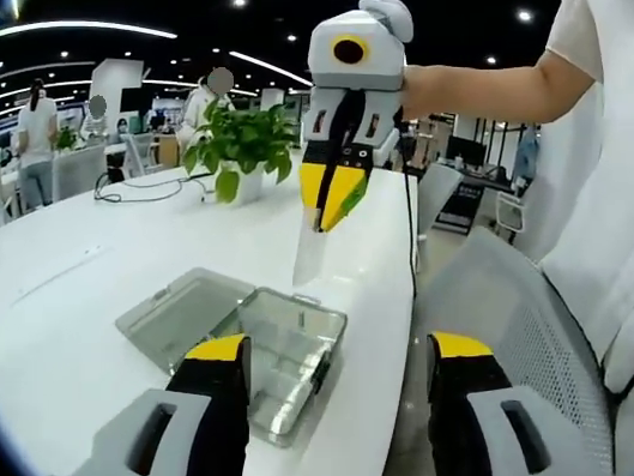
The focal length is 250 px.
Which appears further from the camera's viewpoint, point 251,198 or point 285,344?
point 251,198

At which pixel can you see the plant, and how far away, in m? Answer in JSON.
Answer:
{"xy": [241, 144], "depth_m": 0.630}

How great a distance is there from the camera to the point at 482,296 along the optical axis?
244 millimetres

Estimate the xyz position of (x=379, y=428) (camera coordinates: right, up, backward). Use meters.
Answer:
(0.055, -0.183, -0.184)

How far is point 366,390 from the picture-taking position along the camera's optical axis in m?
0.228

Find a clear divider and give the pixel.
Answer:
(309, 261)

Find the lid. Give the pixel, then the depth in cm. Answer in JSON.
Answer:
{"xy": [176, 318], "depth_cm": 26.0}

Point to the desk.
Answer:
(92,301)

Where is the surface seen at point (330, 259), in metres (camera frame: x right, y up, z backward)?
(0.025, -0.041, -0.484)

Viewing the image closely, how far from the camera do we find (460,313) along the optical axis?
0.862ft

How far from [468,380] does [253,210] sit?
2.215 feet

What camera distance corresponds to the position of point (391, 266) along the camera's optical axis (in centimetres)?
47.7

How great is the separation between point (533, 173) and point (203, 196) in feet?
9.352

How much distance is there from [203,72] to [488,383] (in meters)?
6.339

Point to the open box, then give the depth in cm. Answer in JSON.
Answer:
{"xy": [308, 390], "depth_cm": 17.9}

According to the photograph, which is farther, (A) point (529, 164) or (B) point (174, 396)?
(A) point (529, 164)

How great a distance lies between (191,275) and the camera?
33.5 centimetres

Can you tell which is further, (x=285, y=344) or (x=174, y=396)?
(x=285, y=344)

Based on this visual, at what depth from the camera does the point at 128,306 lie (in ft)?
0.923

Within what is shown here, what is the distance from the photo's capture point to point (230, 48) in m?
3.762

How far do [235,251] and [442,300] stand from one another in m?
0.372

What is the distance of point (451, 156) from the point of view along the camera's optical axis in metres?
2.871
